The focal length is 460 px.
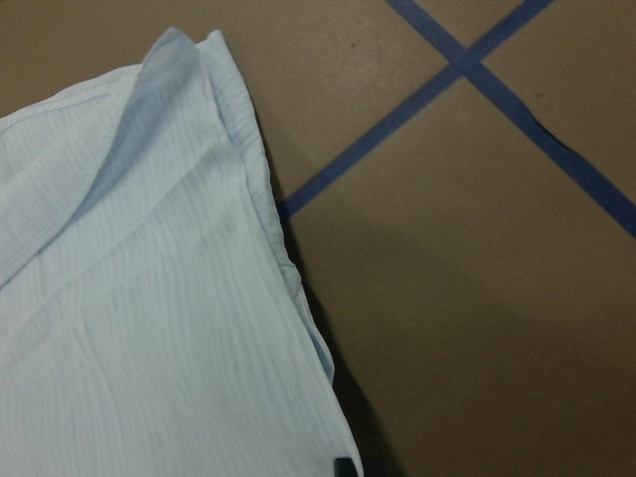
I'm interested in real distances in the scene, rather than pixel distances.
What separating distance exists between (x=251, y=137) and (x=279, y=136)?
0.02m

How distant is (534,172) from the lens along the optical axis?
205 millimetres

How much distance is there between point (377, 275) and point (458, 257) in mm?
38

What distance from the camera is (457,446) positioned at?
0.19 m

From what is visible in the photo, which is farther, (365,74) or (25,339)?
(25,339)

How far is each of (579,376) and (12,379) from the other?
0.30 meters

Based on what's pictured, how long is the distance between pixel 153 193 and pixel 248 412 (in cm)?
13.2

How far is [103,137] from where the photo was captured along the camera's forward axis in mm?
280

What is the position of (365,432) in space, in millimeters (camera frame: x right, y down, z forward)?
(21, 88, 206)

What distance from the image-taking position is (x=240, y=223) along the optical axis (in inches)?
9.53

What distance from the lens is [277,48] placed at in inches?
10.53

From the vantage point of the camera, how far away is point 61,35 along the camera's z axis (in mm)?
338

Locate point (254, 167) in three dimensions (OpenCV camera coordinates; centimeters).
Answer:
(-3.5, -3.8, 25.0)

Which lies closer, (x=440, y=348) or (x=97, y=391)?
(x=440, y=348)

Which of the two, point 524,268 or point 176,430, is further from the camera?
point 176,430

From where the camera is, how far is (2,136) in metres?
0.33

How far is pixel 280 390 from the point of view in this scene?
21.4 cm

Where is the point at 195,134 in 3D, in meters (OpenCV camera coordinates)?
(-0.071, -0.058, 0.262)

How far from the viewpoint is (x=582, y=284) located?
0.19m

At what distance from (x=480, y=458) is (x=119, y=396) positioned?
7.12 inches

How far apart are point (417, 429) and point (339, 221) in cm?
10.2

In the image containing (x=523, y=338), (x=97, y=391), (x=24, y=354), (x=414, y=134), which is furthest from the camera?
(x=24, y=354)

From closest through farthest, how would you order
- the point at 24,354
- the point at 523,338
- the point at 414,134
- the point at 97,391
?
the point at 523,338 → the point at 414,134 → the point at 97,391 → the point at 24,354
